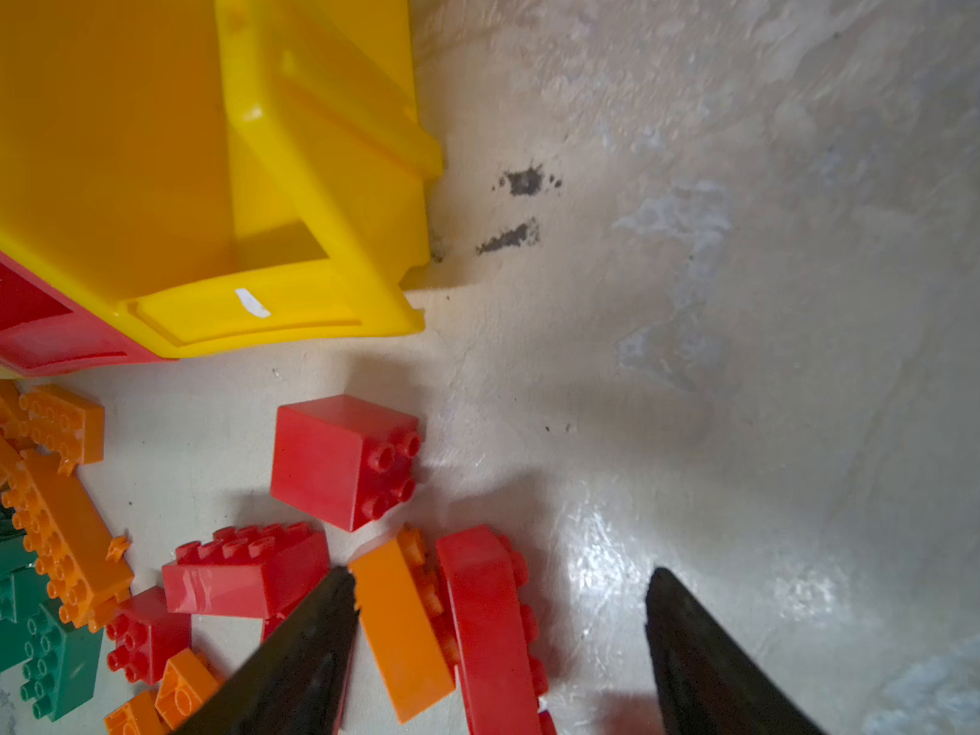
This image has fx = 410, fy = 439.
Question: Should a centred tool travel away from or towards the left side of the frame to grab the short orange lego seen at (64, 424)?
A: away from B: towards
Answer: B

Question: Turn this photo upside down. Is the short orange lego seen at (64, 424) then to the left or right of the gripper?
A: left B: right
Answer: B

